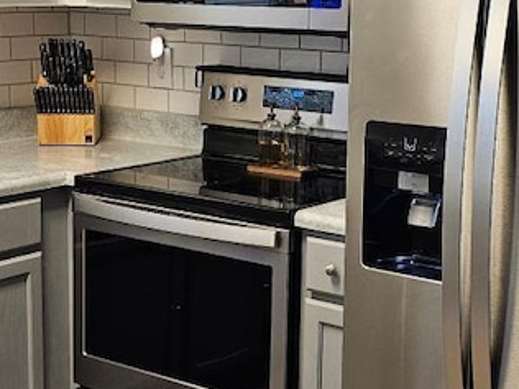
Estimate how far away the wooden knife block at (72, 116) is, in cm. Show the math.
Opposite edges: (41, 76), (41, 146)
True size ~ 22.8 cm
Size in pixels = 146 - 76 = 70 px
Focal length ~ 1180 px
Depth = focal length * true size / size in pixels = 1180 * 22.8 / 70 = 384.3 cm
